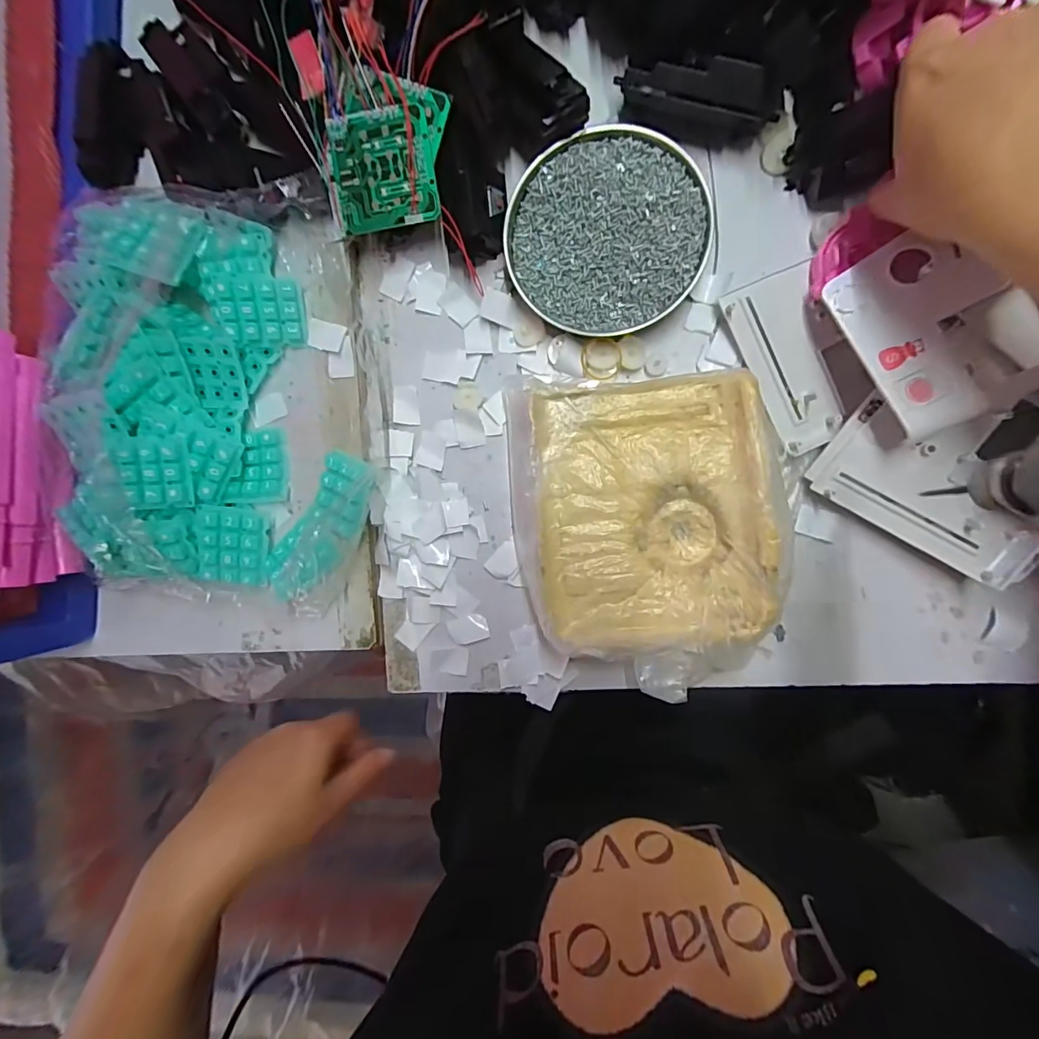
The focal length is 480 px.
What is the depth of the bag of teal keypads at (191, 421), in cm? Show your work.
Opposite edges: (220, 195), (220, 588)
Real span: about 28.0 cm
Span in the image = 588 - 195 = 393 px
Distance from the camera = focal length * real span / span in the image = 480 * 28.0 / 393 = 34.2 cm
